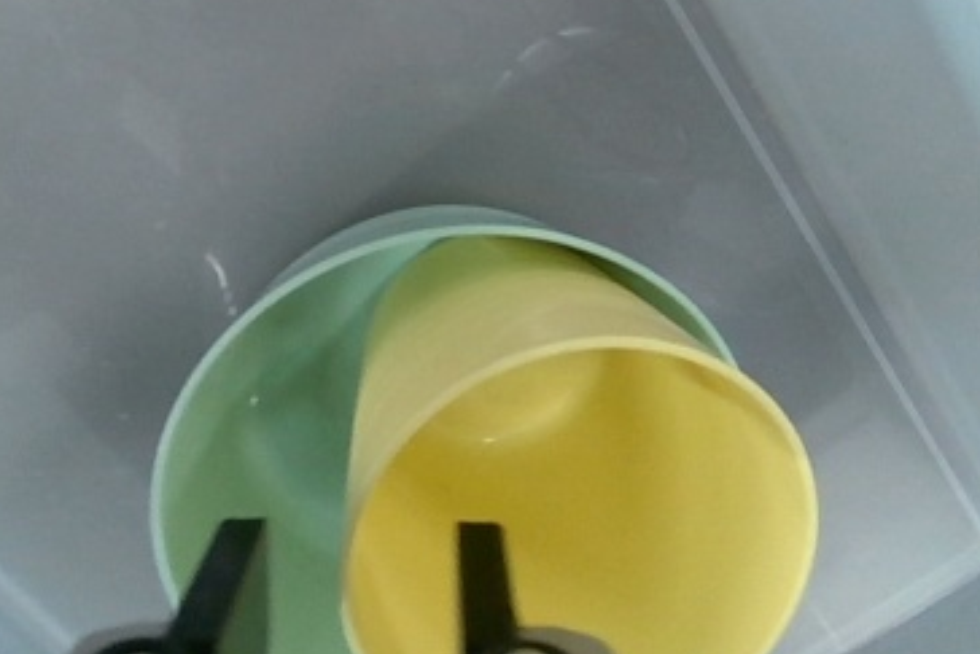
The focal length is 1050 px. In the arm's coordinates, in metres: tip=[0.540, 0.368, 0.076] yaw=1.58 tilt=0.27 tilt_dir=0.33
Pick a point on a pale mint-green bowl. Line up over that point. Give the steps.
Pale mint-green bowl: pixel (246, 475)
Where the gripper would land: (360, 576)
Offset right in the picture: about -0.024 m
Offset up in the picture: about -0.027 m, after correcting for the viewing angle (in raw pixels, the point is above the landing spot)
Picture right, in the arm's axes = (cos(yaw), sin(yaw)) = (cos(1.58), sin(1.58)) = (-0.009, 1.000)
Picture up, in the arm's axes = (-sin(yaw), cos(yaw)) = (-1.000, -0.009)
Move = offset right * picture right + offset up * picture up = -0.024 * (-0.009, 1.000) + (-0.027) * (-1.000, -0.009) = (0.027, -0.024) m
New position = tip + move = (0.540, 0.368) + (0.027, -0.024) = (0.567, 0.344) m
Length of the move = sqrt(0.027^2 + (-0.024)^2) = 0.036 m
Already lined up (within 0.02 m)? 0.036 >= 0.02, so no
